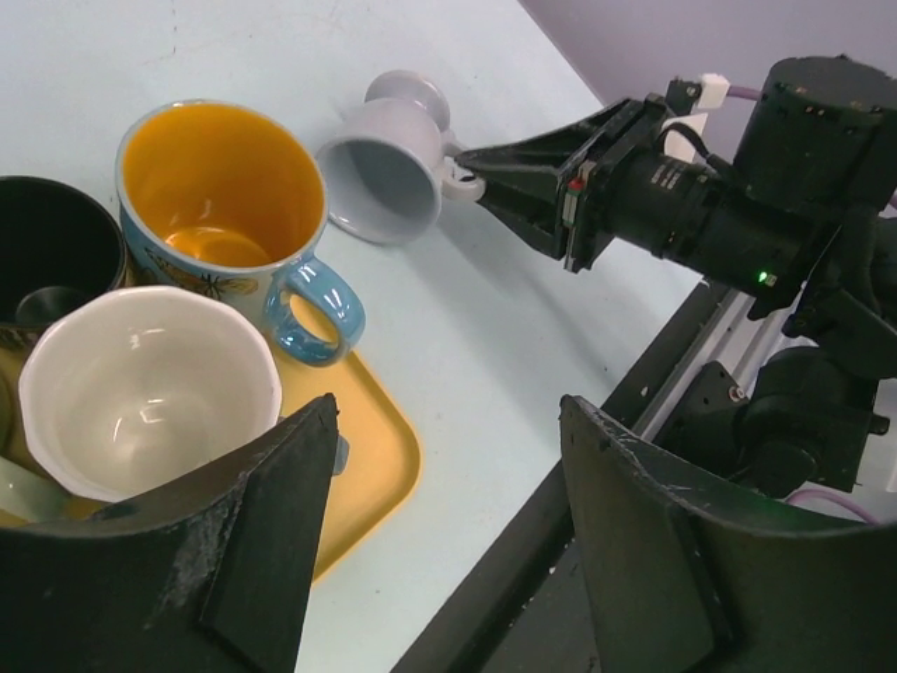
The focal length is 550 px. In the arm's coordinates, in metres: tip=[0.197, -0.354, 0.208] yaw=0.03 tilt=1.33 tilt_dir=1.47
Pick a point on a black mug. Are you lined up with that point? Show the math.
Black mug: pixel (63, 253)
Where the gripper would land, going straight down: (294, 498)
Offset right in the image: about -0.129 m
Offset up in the image: about 0.098 m
Image right, in the arm's axes = (cos(yaw), sin(yaw)) = (cos(0.03), sin(0.03)) = (1.000, 0.030)
Image up, in the arm's axes = (-sin(yaw), cos(yaw)) = (-0.030, 1.000)
Move = offset right * image right + offset up * image up = -0.129 * (1.000, 0.030) + 0.098 * (-0.030, 1.000) = (-0.132, 0.094) m
Target = tip + move = (0.197, -0.354) + (-0.132, 0.094) = (0.065, -0.260) m
Distance to move = sqrt((-0.132)^2 + 0.094^2) = 0.162 m
Lined up (within 0.02 m)? 0.162 >= 0.02, so no
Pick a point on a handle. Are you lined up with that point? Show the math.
Handle: pixel (310, 279)
Where the gripper would land, going straight down: (294, 498)
Offset right in the image: about -0.024 m (measured in the arm's xy plane; from this camera angle, the point appears right of the landing spot)
Offset up in the image: about 0.081 m
Image right, in the arm's axes = (cos(yaw), sin(yaw)) = (cos(0.03), sin(0.03)) = (1.000, 0.030)
Image up, in the arm's axes = (-sin(yaw), cos(yaw)) = (-0.030, 1.000)
Move = offset right * image right + offset up * image up = -0.024 * (1.000, 0.030) + 0.081 * (-0.030, 1.000) = (-0.026, 0.080) m
Target = tip + move = (0.197, -0.354) + (-0.026, 0.080) = (0.171, -0.274) m
Distance to move = sqrt((-0.026)^2 + 0.080^2) = 0.084 m
Lined up (within 0.02 m)? 0.084 >= 0.02, so no
